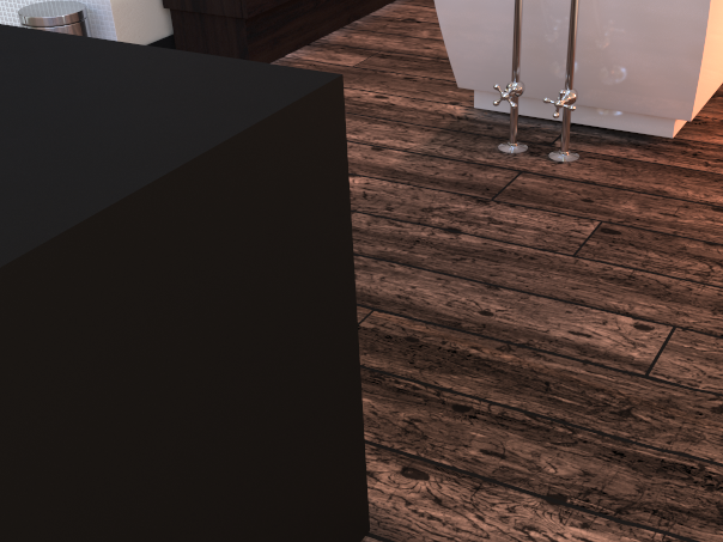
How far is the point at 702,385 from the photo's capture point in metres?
2.02

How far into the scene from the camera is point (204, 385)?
46.1 inches

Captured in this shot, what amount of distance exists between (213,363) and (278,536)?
365mm

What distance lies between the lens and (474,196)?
281cm

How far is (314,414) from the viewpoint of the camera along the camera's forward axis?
4.68 ft

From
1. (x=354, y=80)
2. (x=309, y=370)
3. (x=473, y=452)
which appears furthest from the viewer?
(x=354, y=80)

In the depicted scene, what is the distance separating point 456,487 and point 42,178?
3.32ft

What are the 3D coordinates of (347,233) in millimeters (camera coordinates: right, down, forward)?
(-18, -48, 1377)

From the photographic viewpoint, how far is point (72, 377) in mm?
975

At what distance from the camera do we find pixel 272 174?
1.18 metres

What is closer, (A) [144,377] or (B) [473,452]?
(A) [144,377]

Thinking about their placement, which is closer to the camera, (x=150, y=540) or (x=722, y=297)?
(x=150, y=540)

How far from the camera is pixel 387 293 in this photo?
7.78 feet

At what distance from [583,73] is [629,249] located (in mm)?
725

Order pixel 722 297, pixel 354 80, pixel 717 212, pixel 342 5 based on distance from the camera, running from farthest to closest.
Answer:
pixel 342 5 → pixel 354 80 → pixel 717 212 → pixel 722 297

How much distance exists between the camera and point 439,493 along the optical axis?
1783mm

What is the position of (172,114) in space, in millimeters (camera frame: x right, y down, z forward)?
(-205, -170, 1166)

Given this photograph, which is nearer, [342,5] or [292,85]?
[292,85]

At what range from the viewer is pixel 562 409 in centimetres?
197

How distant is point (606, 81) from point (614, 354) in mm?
1151

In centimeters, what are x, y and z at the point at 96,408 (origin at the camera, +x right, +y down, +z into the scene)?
(-25, 13, 102)

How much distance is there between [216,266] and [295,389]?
284 mm

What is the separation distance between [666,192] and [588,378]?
92 centimetres
